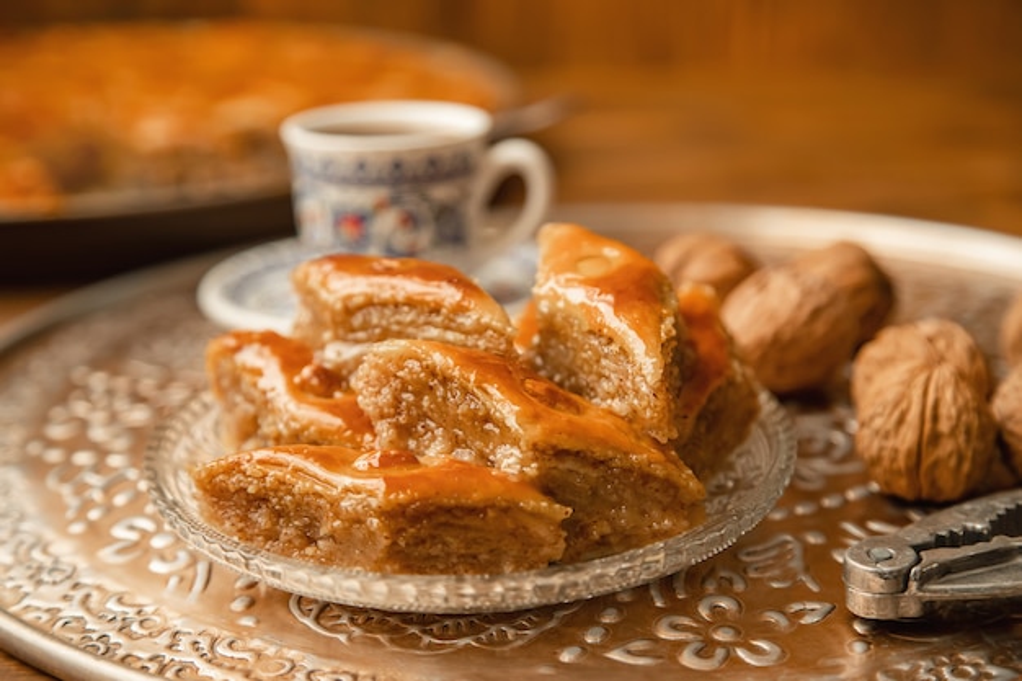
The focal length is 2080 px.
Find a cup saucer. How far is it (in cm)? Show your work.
Position in the image: (275, 298)
Edge pixels: (196, 291), (533, 275)
Span in pixels = √((533 − 196)² + (291 − 275)²) = 337 px
Actual span ≈ 10.1 cm
Distance = focal length × actual span ÷ span in pixels = 2080 × 10.1 ÷ 337 = 62.3 cm
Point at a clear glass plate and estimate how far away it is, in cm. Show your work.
Position in the image: (472, 593)
Edge pixels: (178, 529), (776, 500)
Span in pixels = √((776 − 178)² + (529 − 500)²) = 599 px
Actual span ≈ 12.3 cm
Distance = focal length × actual span ÷ span in pixels = 2080 × 12.3 ÷ 599 = 42.7 cm
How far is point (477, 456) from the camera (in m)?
0.43
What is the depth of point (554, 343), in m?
0.46
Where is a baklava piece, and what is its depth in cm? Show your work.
Position in the image: (381, 510)
Edge pixels: (198, 487), (560, 533)
Span in pixels = √((560 − 198)² + (533 − 487)²) = 365 px
Actual span ≈ 7.4 cm
Distance = focal length × actual span ÷ span in pixels = 2080 × 7.4 ÷ 365 = 42.2 cm
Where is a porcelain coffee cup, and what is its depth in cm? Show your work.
Position in the image: (408, 182)
Edge pixels: (291, 165), (549, 198)
Span in pixels = √((549 − 291)² + (198 − 165)²) = 260 px
Actual span ≈ 7.7 cm
Distance = focal length × actual span ÷ span in pixels = 2080 × 7.7 ÷ 260 = 61.6 cm
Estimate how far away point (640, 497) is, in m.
0.43
